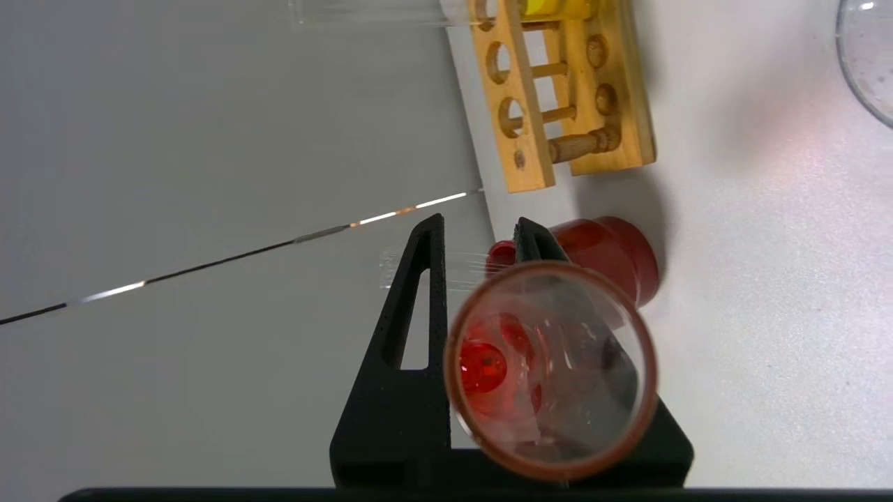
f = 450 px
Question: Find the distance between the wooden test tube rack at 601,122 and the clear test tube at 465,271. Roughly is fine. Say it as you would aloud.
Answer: twenty-three centimetres

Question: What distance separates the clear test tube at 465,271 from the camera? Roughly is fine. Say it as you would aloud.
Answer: forty-eight centimetres

